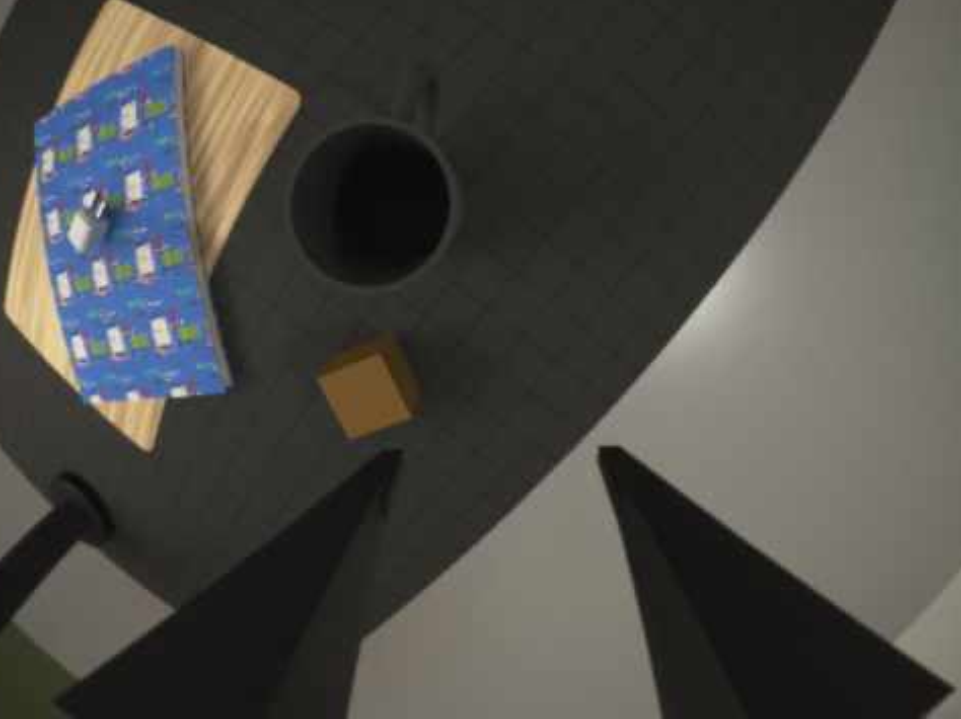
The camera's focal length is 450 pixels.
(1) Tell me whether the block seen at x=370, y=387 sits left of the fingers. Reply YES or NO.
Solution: YES
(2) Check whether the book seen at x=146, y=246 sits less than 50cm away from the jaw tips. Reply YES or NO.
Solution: YES
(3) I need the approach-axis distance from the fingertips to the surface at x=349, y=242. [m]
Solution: Close to 0.120m.
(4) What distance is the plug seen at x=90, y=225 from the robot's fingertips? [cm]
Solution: About 30.9cm.
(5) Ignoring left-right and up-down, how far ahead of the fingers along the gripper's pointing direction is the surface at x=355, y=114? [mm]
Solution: It's 168mm.
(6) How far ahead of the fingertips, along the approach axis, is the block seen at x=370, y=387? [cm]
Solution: Around 12.2cm to go.
